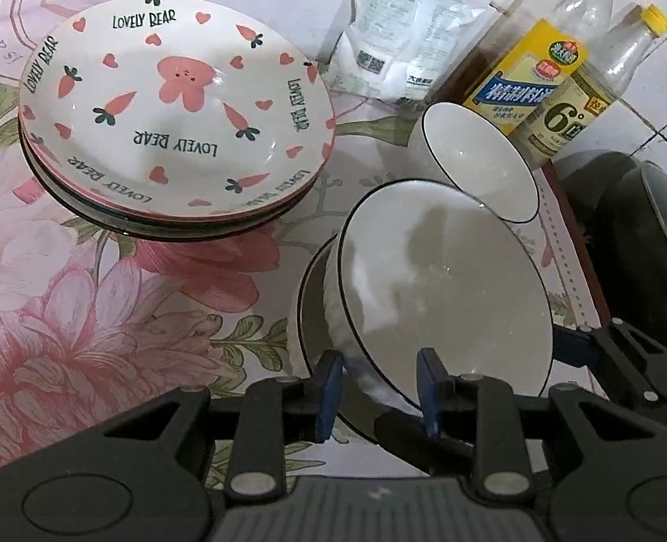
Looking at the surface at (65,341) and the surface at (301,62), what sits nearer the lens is the surface at (65,341).
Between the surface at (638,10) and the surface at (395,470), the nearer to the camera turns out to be the surface at (395,470).
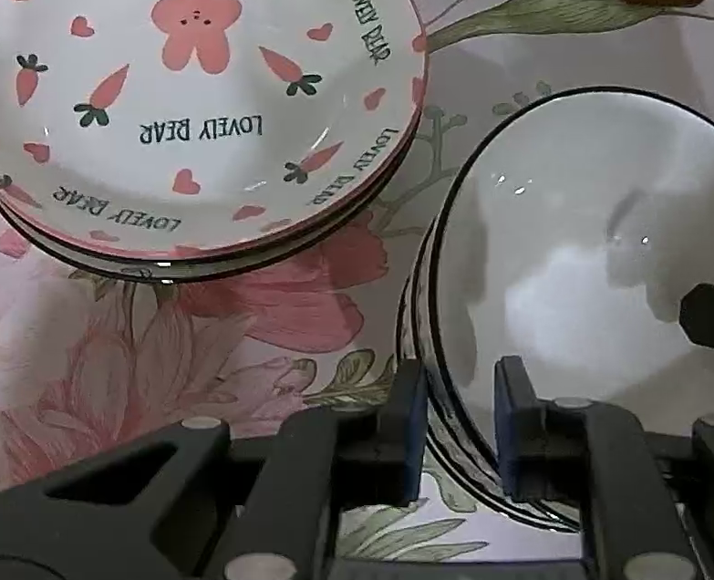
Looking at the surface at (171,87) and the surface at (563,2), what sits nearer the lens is the surface at (171,87).
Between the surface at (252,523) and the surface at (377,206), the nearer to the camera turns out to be the surface at (252,523).
